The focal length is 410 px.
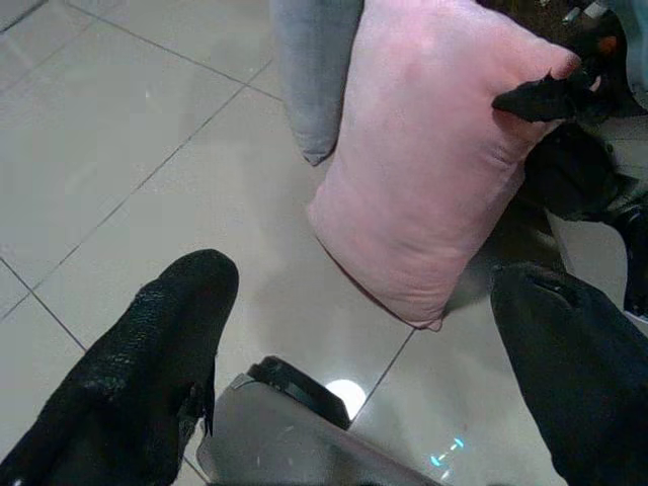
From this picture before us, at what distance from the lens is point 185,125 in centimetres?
83.0

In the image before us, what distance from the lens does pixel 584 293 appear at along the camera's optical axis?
7.7 centimetres

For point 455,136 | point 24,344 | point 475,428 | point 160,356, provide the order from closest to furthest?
point 160,356 < point 455,136 < point 475,428 < point 24,344

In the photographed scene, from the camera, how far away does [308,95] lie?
24.90 inches

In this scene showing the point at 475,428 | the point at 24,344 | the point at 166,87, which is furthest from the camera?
the point at 166,87

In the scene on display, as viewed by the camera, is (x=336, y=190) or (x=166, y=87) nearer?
(x=336, y=190)

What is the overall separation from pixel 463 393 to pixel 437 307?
0.119 m

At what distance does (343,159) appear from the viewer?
20.36 inches

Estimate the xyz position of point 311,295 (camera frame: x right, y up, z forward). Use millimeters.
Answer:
(-27, -82, 645)

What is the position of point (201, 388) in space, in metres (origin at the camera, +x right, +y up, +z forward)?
(-0.024, -0.028, 0.078)

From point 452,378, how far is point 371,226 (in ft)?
0.806

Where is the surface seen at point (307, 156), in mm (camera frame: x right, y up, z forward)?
(-39, 155, 747)

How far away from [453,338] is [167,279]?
1.870 feet

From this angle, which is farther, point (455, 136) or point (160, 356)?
point (455, 136)

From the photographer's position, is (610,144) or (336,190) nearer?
(610,144)

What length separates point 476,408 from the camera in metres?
0.545

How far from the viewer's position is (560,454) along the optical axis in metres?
0.078

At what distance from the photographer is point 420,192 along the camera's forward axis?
0.427 meters

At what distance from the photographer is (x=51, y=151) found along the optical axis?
855 mm

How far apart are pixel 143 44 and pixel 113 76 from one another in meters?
0.109

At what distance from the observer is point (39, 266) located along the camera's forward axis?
2.406ft

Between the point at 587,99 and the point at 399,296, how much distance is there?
0.339 meters

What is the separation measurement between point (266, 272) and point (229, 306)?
573mm
